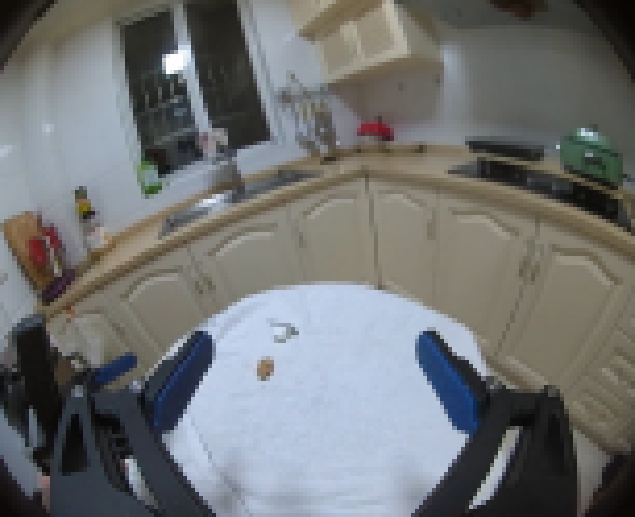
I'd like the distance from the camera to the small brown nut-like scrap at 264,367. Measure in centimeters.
approximately 32.4 cm
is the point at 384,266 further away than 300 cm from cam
no
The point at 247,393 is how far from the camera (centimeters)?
approximately 30.1 cm
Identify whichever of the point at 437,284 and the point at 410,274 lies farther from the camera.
the point at 410,274
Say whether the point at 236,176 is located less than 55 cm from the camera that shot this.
no
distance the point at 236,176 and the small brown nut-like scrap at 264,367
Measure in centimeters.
approximately 109.9 cm
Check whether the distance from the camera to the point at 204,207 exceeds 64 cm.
yes
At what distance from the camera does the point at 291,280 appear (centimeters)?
approximately 108.1 cm
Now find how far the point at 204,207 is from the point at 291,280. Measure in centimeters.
approximately 56.9 cm
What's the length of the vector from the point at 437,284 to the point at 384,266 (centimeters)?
approximately 35.5 cm
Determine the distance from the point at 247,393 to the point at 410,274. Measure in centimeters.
approximately 96.8 cm
